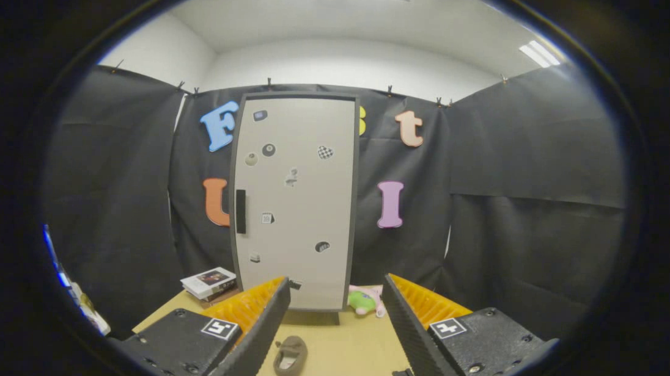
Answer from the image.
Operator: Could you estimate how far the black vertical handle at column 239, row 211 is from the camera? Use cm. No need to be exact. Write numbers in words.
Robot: Forty-four centimetres.
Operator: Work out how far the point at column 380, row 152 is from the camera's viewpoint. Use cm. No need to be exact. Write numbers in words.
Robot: One hundred fifteen centimetres.
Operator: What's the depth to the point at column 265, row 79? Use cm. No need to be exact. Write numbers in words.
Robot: One hundred nineteen centimetres.
